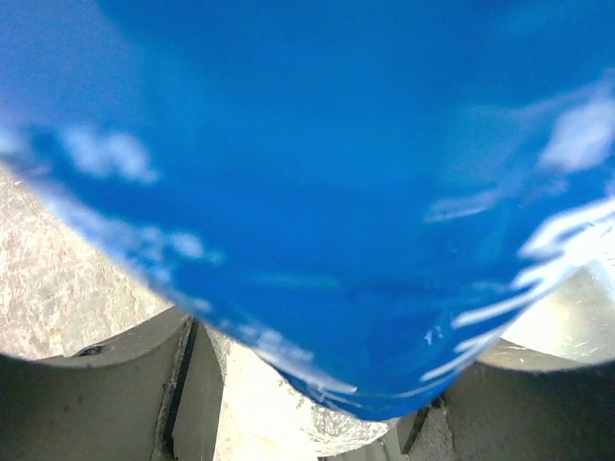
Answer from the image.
Question: Find the depth of the surface at 30,250. A rough figure will do. Say it as you would aloud.
Answer: forty-six centimetres

Question: What is the distance between the camera and the surface at 12,340? A rough figure will do. Say it as you would aloud.
Answer: forty centimetres

Question: i need the depth for the surface at 28,201
A rough figure will do. Say it as you would aloud.
Answer: fifty centimetres

